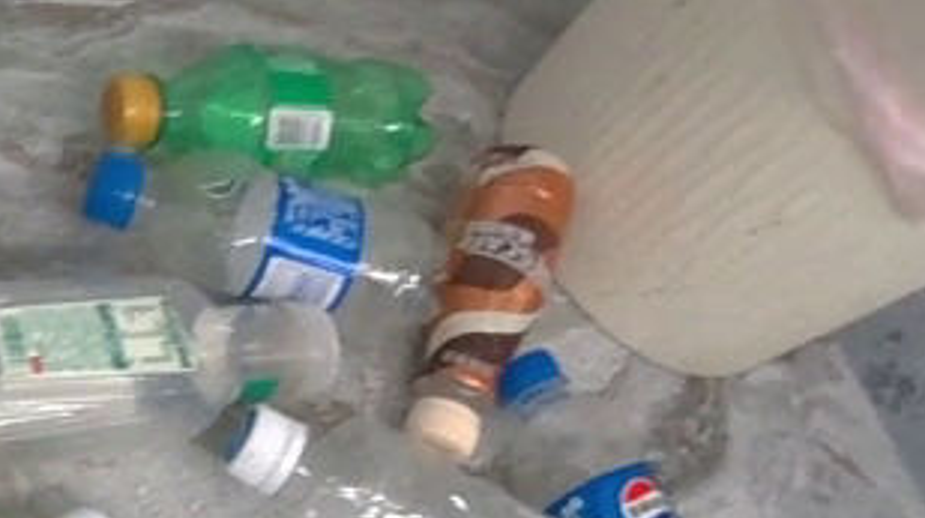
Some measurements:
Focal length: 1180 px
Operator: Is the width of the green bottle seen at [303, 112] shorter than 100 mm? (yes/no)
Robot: Yes.
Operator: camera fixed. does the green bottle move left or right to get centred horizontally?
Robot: Right.
